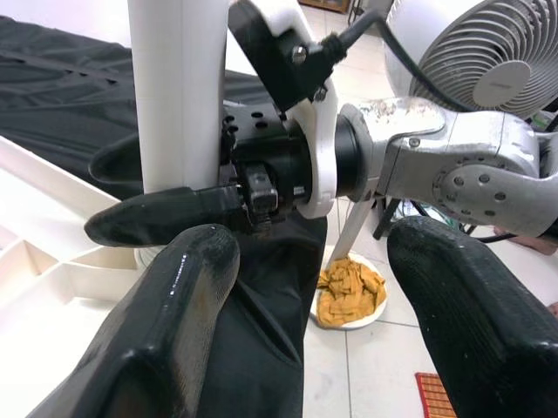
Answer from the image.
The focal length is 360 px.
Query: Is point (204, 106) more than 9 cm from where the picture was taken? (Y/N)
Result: Y.
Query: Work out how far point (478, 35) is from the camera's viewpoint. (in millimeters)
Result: It's about 416 mm away.
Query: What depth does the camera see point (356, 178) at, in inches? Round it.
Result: 8 in from the camera.
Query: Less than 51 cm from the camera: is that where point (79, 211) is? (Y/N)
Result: Y.
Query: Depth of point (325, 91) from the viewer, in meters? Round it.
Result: 0.15 m, roughly.
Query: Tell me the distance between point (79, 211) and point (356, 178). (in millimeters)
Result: My estimate is 181 mm.
